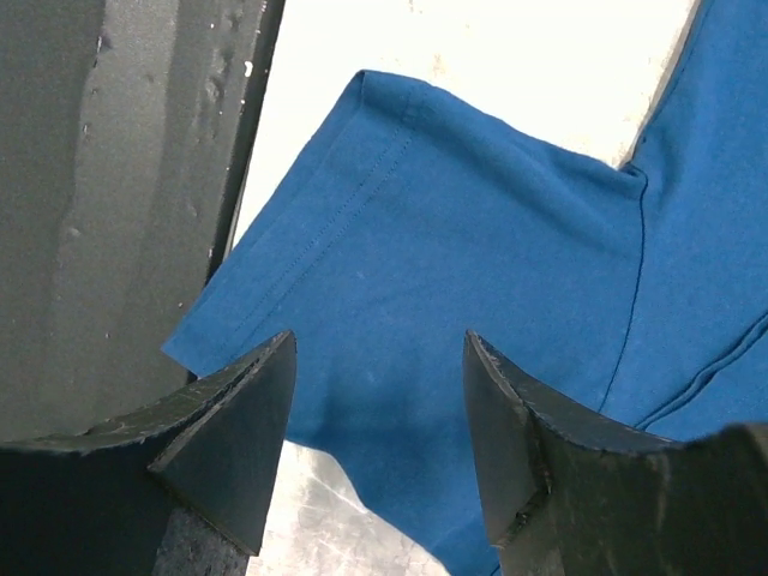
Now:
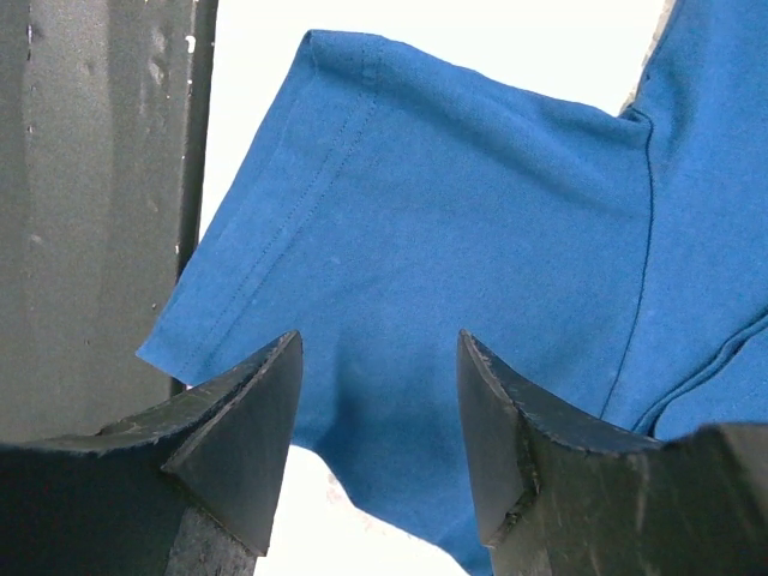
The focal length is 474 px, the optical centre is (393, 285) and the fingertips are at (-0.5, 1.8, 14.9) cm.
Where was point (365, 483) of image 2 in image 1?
[375, 483]
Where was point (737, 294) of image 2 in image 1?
[710, 331]
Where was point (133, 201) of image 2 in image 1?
[174, 203]
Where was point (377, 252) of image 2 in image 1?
[399, 271]
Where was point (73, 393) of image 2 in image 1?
[86, 384]
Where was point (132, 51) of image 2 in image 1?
[193, 69]
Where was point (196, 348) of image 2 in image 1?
[219, 348]
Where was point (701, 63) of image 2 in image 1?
[688, 133]
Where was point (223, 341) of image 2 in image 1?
[246, 343]
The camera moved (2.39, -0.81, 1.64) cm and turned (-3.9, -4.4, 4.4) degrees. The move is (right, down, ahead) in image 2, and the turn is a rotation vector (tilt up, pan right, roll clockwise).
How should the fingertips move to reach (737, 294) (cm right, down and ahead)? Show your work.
In image 1: (710, 331)
Lens distortion: small
Without the rotation = (710, 331) rotated by (3.9, 4.4, -4.4) degrees = (766, 273)
Disparity in x = 766 - 737 = 29 px
Pixels from centre = 766 - 393 = 373 px
Depth = (focal length × move right - pixels from centre × move ahead) / disparity = (474 × 2.39 - 373 × 1.64) / 29 = (1132.86 - 611.72) / 29 = 521.14 / 29 = 18.0 cm
Right of the camera ≈ 13.3 cm
Down from the camera ≈ 0.3 cm
Offset = (right, down, depth) - fingertips = (13.3, 0.3, 18.0) - (-0.5, 1.8, 14.9) = (13.8, -1.5, 3.1) cm
Is that point where the fingertips would close? no
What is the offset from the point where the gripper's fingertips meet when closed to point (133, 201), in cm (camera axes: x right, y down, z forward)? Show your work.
In image 1: (174, 203)
Lens distortion: small
Without the rotation = (174, 203) rotated by (3.9, 4.4, -4.4) degrees = (208, 188)
Disparity in x = 208 - 133 = 75 px
Pixels from centre = 208 - 393 = -185 px
Depth = (focal length × move right - pixels from centre × move ahead) / disparity = (474 × 2.39 - (-185) × 1.64) / 75 = (1132.86 - (-303.4)) / 75 = 1436.26 / 75 = 19.2 cm
Right of the camera ≈ -10.7 cm
Down from the camera ≈ -3.5 cm
Offset = (right, down, depth) - fingertips = (-10.7, -3.5, 19.2) - (-0.5, 1.8, 14.9) = (-10.2, -5.3, 4.3) cm
Is that point where the fingertips would close? no
